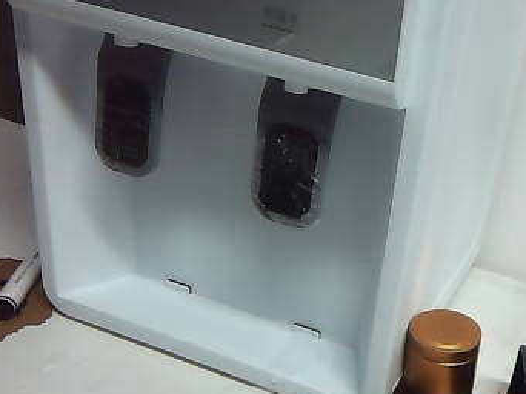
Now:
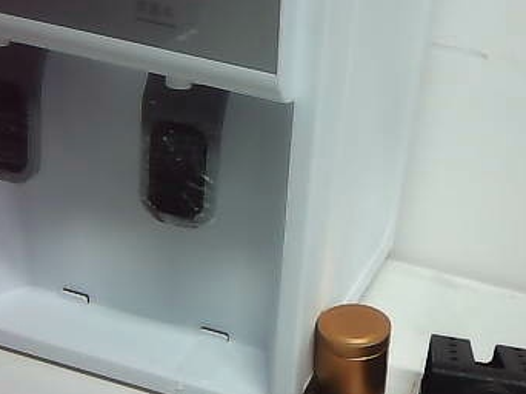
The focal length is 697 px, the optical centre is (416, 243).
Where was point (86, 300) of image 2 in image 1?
[188, 291]
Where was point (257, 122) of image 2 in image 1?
[368, 127]
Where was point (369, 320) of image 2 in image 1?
[461, 327]
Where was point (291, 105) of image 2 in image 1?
[403, 112]
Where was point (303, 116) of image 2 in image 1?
[415, 123]
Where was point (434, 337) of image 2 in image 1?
[524, 348]
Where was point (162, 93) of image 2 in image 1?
[279, 96]
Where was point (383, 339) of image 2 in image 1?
[474, 347]
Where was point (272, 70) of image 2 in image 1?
[390, 77]
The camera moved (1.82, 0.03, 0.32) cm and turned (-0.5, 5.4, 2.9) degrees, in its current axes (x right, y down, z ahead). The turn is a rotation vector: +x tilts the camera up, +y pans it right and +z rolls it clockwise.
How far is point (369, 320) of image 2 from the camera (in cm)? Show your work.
In image 1: (461, 327)
Lens distortion: small
Corrected for the turn = (461, 327) rotated by (0.5, -5.4, -2.9) degrees = (399, 320)
Disparity in x = 399 - 369 = 30 px
Pixels from centre = 399 - 416 = -17 px
Depth = (focal length * move right - pixels from centre * move ahead) / disparity = (697 * 1.82 - (-17) * 0.32) / 30 = (1268.54 - (-5.44)) / 30 = 1273.98 / 30 = 42.5 cm
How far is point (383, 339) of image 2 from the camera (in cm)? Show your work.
In image 1: (474, 347)
Lens distortion: small
Corrected for the turn = (474, 347) rotated by (0.5, -5.4, -2.9) degrees = (413, 339)
Disparity in x = 413 - 383 = 30 px
Pixels from centre = 413 - 416 = -3 px
Depth = (focal length * move right - pixels from centre * move ahead) / disparity = (697 * 1.82 - (-3) * 0.32) / 30 = (1268.54 - (-0.96)) / 30 = 1269.5 / 30 = 42.3 cm
